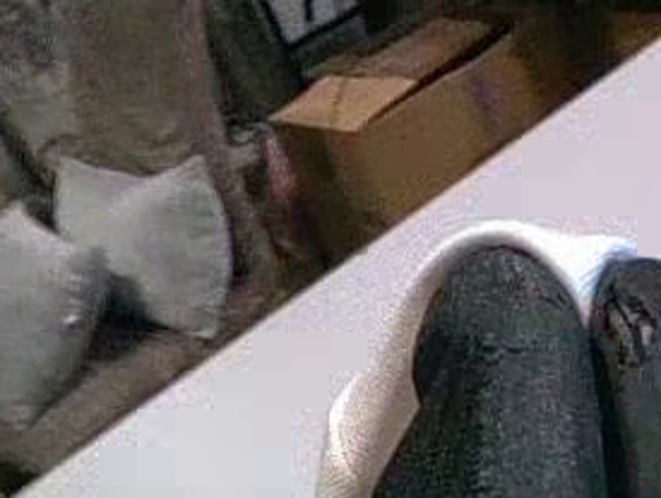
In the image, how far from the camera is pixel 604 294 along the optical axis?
0.08 m

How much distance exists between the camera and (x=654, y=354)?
0.07 meters

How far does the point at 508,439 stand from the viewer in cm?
6.4

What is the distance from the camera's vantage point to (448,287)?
0.284 ft

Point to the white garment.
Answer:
(368, 410)

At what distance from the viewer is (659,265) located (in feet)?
0.28

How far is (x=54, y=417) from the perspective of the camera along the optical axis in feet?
4.19
